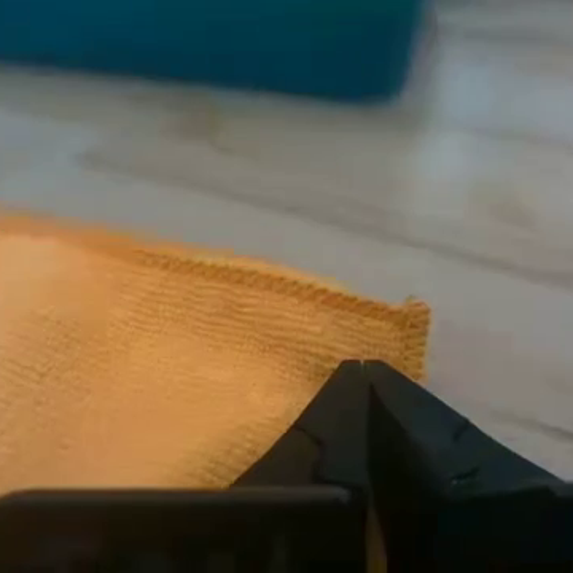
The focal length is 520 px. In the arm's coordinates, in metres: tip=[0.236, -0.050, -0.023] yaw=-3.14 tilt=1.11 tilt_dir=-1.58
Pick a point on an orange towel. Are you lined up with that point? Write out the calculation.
Orange towel: pixel (35, 352)
Going straight down, the gripper lands at: (360, 390)
Offset right in the image ≈ -0.073 m
Offset up in the image ≈ 0.008 m
Image right, in the arm's axes = (cos(yaw), sin(yaw)) = (cos(-3.14), sin(-3.14)) = (-1.000, -0.002)
Image up, in the arm's axes = (-sin(yaw), cos(yaw)) = (0.002, -1.000)
Move = offset right * image right + offset up * image up = -0.073 * (-1.000, -0.002) + 0.008 * (0.002, -1.000) = (0.073, -0.008) m
New position = tip + move = (0.236, -0.050) + (0.073, -0.008) = (0.309, -0.058) m
Distance to move = sqrt(0.073^2 + (-0.008)^2) = 0.073 m
Lined up (within 0.02 m)? 0.073 >= 0.02, so no
